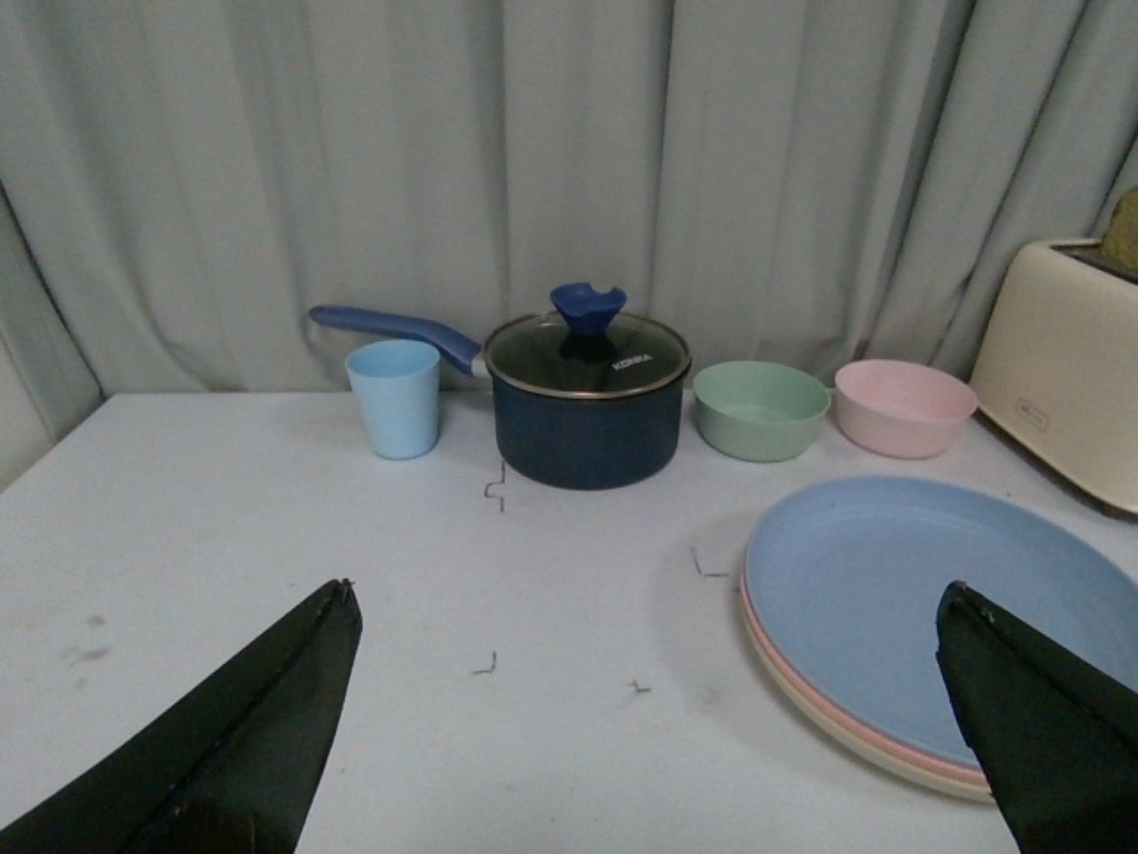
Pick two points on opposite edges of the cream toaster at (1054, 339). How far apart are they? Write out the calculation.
Physical size ~ 19.6 cm
Edges: (1054, 242), (1054, 468)
Apparent size = 468 - 242 = 226 px
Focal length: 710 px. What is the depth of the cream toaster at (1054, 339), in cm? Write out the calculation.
Depth = focal length * physical size / apparent size = 710 * 19.6 / 226 = 61.6 cm
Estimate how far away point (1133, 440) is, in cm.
51.2
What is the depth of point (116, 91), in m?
0.534
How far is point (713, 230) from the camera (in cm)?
60.4
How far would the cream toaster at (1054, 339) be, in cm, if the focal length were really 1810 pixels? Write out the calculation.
Depth = focal length * physical size / apparent size = 1810 * 19.6 / 226 = 157.0 cm
